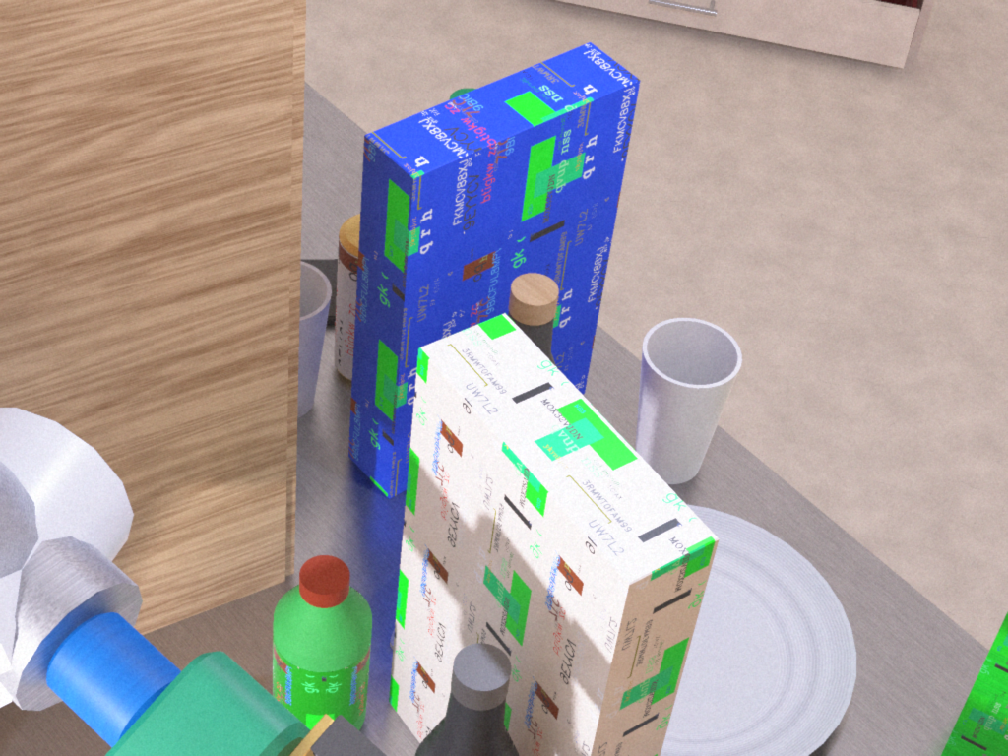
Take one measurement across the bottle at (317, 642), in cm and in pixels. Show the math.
Actual span ≈ 5.9 cm
Edge pixels: (273, 642), (370, 642)
Span in pixels = 370 − 273 = 97 px
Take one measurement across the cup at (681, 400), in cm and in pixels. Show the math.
Actual span ≈ 6.2 cm
Edge pixels: (640, 384), (720, 416)
Span in pixels = √((720 − 640)² + (416 − 384)²) = 86 px
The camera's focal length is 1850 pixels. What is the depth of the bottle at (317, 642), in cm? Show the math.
Distance from the camera = focal length × actual span / span in pixels = 1850 × 5.9 / 97 = 112.5 cm
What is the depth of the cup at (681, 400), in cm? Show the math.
Distance from the camera = focal length × actual span / span in pixels = 1850 × 6.2 / 86 = 133.4 cm
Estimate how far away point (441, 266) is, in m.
1.193
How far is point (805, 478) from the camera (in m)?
2.401
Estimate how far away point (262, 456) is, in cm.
116.4
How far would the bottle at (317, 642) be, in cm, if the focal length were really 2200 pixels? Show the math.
Distance from the camera = focal length × actual span / span in pixels = 2200 × 5.9 / 97 = 133.8 cm
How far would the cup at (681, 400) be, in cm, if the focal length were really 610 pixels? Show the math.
Distance from the camera = focal length × actual span / span in pixels = 610 × 6.2 / 86 = 44.0 cm
